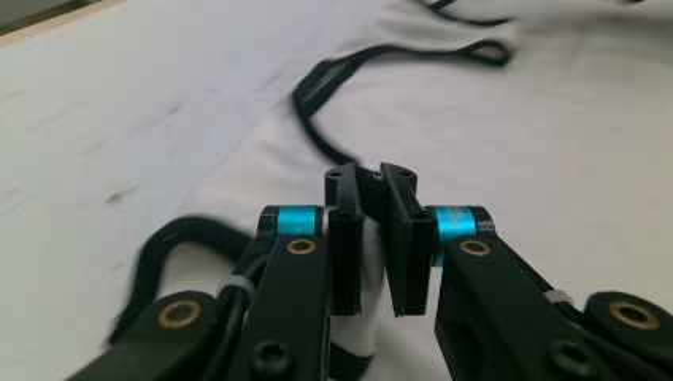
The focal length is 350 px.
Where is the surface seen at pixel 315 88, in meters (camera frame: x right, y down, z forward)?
(-0.015, -0.072, 0.242)

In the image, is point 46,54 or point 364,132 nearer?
point 364,132

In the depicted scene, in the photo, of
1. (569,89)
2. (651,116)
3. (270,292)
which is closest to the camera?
(270,292)

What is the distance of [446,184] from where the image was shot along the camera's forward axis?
0.584ft

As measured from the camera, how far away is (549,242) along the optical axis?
15.4 centimetres

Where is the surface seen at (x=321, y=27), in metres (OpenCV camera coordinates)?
(-0.014, -0.148, 0.313)

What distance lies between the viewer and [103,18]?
34.2cm

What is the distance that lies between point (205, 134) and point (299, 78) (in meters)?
0.082

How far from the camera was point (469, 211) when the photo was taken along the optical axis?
0.289 feet

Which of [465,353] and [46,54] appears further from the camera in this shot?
[46,54]

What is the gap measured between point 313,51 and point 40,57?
22.8 cm

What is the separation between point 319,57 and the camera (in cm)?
27.4

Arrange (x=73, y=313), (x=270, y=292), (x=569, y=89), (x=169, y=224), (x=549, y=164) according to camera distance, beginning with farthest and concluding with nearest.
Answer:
1. (x=569, y=89)
2. (x=549, y=164)
3. (x=169, y=224)
4. (x=73, y=313)
5. (x=270, y=292)

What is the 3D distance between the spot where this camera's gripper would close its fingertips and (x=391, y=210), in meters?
0.018

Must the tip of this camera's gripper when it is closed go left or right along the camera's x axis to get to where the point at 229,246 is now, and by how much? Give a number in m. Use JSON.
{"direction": "left", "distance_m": 0.058}

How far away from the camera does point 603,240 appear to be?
6.04 inches

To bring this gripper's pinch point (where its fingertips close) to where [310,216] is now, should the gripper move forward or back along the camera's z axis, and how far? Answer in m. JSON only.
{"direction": "back", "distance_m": 0.023}

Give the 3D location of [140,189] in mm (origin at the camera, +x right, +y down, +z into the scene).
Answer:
(-104, 0, 181)

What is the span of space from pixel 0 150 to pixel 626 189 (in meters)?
0.351

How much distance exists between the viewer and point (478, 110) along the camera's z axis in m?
0.221

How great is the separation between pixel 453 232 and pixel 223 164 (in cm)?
14.5

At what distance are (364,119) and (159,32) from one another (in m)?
0.227

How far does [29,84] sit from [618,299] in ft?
1.170

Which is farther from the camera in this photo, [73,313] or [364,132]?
[364,132]

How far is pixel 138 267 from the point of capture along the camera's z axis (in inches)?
5.89

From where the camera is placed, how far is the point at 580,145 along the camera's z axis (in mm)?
196

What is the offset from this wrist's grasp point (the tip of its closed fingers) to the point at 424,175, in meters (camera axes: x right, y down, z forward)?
(0.037, -0.010, 0.072)
